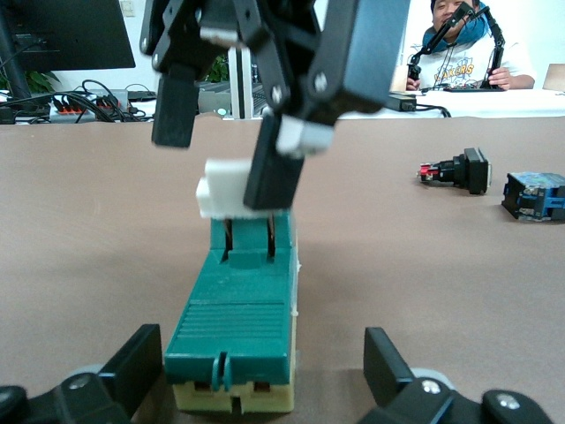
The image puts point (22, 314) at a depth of 17.9 centimeters.
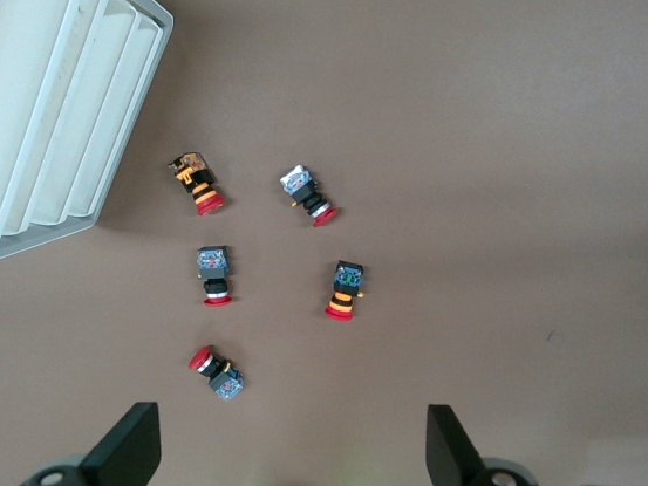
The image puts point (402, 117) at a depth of 57.9 centimeters.
